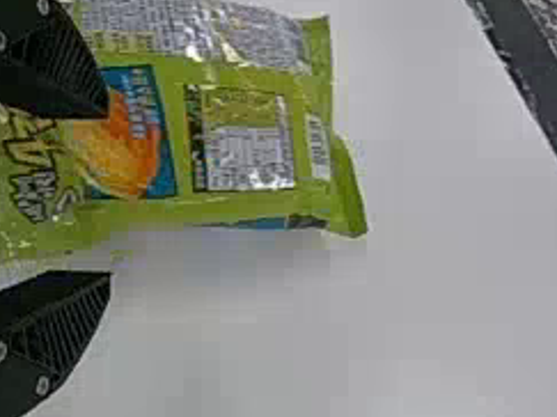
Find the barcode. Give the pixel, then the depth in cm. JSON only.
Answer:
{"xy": [317, 147], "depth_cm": 30.7}

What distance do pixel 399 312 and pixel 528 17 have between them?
92.07 inches

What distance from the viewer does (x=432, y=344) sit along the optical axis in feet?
1.158

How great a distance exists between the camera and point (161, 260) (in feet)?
0.962

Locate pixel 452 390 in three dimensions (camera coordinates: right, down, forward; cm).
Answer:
(11.9, 12.5, 34.5)

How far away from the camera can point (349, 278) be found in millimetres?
346

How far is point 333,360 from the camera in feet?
1.034

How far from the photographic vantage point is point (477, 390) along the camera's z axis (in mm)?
354

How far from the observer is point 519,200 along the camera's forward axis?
1.504ft

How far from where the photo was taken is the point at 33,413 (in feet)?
0.776

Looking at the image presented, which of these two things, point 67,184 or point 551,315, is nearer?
point 67,184

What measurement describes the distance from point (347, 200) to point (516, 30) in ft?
7.203

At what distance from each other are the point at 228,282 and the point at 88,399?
99 mm

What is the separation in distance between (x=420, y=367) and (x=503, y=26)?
7.042 feet

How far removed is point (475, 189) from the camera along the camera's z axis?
440mm

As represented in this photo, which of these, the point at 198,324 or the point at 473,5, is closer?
the point at 198,324

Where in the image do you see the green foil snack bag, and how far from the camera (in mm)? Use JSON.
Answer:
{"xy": [122, 136], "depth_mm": 252}

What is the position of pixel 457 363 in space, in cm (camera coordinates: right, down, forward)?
(12.7, 11.0, 35.7)

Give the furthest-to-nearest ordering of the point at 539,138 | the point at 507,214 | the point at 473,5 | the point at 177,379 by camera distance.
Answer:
1. the point at 473,5
2. the point at 539,138
3. the point at 507,214
4. the point at 177,379
